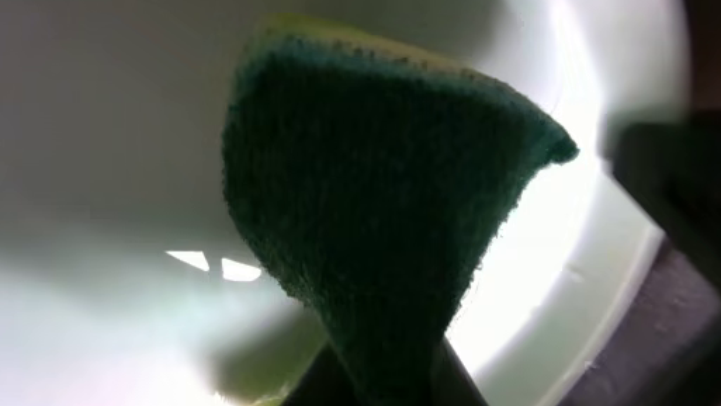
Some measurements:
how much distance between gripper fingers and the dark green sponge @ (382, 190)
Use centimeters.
4.4cm.
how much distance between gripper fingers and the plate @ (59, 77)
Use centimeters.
7.4cm.
